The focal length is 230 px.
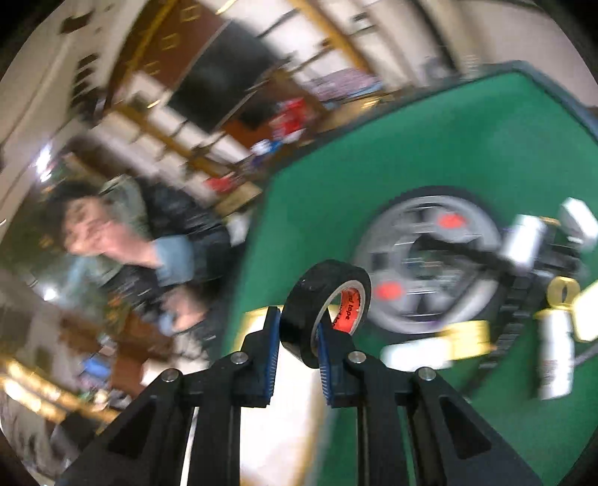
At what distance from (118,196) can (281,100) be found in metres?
1.986

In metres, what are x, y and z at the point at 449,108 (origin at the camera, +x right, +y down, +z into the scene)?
(0.314, -0.297, 0.330)

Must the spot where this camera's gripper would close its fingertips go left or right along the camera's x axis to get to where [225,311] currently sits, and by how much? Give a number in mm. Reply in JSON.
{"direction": "left", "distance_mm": 171}

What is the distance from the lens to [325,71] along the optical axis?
1.589 m

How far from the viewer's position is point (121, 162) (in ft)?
8.664

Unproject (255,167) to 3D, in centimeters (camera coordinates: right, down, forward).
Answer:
(-44.4, -88.7, 225.9)

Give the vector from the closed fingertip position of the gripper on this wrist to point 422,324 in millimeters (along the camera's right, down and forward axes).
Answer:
(141, 46, 96)

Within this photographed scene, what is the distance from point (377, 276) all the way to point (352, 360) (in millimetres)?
240

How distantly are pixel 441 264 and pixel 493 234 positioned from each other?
0.267 feet

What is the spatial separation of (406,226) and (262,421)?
1.205ft

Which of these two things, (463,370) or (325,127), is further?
(325,127)

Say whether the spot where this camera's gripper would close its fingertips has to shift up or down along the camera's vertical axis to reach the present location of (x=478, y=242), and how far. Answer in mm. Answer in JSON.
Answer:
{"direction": "up", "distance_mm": 48}

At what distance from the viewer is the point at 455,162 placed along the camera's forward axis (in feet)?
0.923

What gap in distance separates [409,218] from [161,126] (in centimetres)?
303.8

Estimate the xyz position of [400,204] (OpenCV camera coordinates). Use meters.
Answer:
(0.158, -0.074, 0.325)

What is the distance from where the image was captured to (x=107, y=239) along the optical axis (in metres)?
0.397

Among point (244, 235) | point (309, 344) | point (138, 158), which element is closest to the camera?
point (309, 344)

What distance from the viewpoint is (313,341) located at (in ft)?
0.347

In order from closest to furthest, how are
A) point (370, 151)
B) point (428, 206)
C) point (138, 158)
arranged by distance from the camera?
point (428, 206), point (370, 151), point (138, 158)

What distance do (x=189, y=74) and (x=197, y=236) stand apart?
2.134 metres

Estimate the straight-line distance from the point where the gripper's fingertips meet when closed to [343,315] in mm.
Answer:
37

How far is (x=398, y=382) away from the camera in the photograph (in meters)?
0.065

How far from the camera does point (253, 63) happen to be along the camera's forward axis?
4.887 feet

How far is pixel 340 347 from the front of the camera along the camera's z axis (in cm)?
8.7

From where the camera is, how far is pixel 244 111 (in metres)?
2.020

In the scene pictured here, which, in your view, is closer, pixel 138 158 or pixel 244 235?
pixel 244 235

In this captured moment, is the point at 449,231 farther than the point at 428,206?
No
